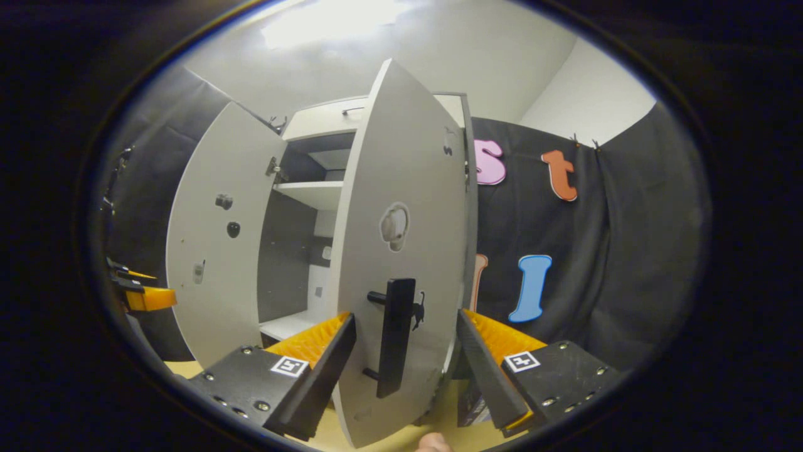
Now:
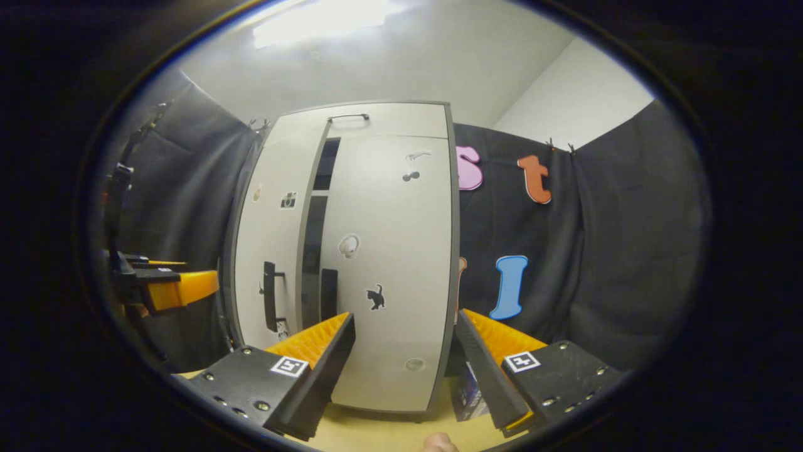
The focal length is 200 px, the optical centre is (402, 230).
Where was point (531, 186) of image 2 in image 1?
[556, 183]
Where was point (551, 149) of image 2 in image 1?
[575, 145]
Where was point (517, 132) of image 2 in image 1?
[542, 127]
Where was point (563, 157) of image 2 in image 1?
[587, 153]
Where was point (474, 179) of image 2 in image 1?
[496, 173]
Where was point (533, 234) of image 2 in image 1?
[558, 233]
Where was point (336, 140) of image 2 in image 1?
[351, 132]
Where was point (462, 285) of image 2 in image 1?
[481, 285]
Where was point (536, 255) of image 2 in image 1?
[561, 255]
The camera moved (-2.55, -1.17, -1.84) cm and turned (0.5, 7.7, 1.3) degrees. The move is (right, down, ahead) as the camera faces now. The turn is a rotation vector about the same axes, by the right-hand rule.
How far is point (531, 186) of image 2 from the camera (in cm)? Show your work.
Match in image 1: (556, 183)
Lens distortion: too large to triangulate
Depth ≈ 68.5 cm
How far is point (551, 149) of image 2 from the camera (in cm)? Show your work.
Match in image 1: (575, 145)
Lens distortion: too large to triangulate
Depth ≈ 69.6 cm
